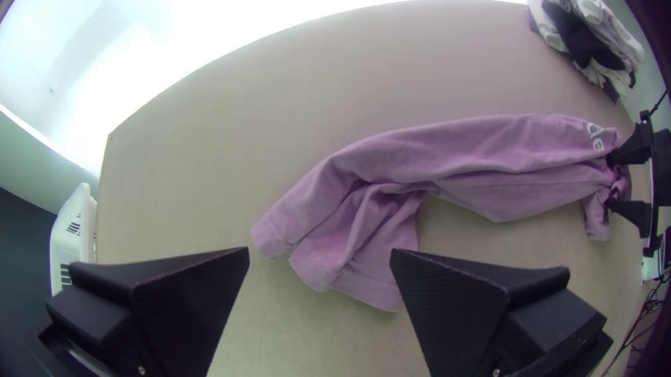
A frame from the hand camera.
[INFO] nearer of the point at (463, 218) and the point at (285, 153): the point at (463, 218)
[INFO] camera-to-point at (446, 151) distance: 19 cm
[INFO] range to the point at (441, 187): 19 cm
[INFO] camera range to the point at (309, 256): 18 cm
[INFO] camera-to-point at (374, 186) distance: 19 cm
